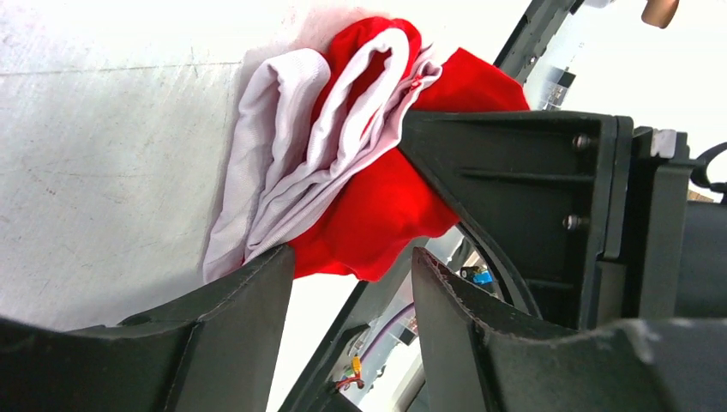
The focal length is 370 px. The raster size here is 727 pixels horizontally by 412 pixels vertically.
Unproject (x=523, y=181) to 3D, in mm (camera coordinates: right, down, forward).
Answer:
(61, -11, 139)

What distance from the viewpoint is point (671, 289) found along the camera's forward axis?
0.386 feet

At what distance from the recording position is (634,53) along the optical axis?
82.9 cm

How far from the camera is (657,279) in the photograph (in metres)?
0.118

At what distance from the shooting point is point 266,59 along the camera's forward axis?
0.096 m

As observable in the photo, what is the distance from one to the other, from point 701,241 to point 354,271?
0.416ft

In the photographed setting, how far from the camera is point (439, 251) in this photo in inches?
25.01

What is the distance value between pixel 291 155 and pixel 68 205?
61mm

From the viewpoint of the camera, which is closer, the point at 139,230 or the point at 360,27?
the point at 139,230

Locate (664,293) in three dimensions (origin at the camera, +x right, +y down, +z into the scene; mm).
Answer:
(98, 26, 118)

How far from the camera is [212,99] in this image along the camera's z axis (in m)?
0.092

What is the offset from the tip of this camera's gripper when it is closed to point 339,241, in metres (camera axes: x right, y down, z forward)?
(-0.004, -0.004, 0.003)

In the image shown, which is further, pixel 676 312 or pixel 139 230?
pixel 676 312

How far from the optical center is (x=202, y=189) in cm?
10.6

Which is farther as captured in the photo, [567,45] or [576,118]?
[567,45]

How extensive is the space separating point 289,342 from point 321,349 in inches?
3.52

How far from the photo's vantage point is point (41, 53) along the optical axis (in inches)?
2.37

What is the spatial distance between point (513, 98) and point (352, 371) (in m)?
0.356

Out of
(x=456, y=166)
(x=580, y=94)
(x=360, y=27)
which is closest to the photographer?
(x=360, y=27)

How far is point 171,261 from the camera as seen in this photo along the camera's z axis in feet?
0.362

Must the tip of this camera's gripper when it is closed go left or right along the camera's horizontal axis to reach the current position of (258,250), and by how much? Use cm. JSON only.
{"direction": "left", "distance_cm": 3.2}

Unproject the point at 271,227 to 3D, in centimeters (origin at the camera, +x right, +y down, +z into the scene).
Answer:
(-3.2, 0.6, 13.2)

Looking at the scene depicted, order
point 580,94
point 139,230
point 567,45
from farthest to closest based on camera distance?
point 580,94, point 567,45, point 139,230

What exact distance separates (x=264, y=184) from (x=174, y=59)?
52 mm

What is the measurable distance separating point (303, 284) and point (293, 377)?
12.5 cm

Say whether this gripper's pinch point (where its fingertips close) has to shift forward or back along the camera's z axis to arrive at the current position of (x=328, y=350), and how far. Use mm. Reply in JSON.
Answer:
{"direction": "forward", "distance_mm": 190}

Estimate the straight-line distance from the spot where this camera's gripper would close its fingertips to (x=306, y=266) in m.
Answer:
0.022
